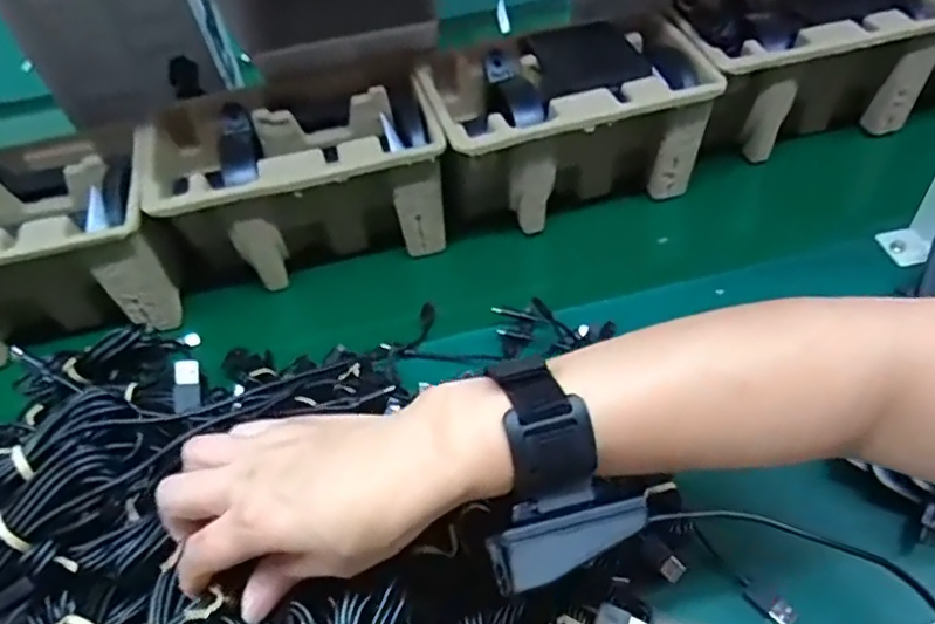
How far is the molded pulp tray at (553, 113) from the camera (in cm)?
61.2
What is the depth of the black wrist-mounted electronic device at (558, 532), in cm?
30.4
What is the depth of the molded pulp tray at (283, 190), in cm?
59.0
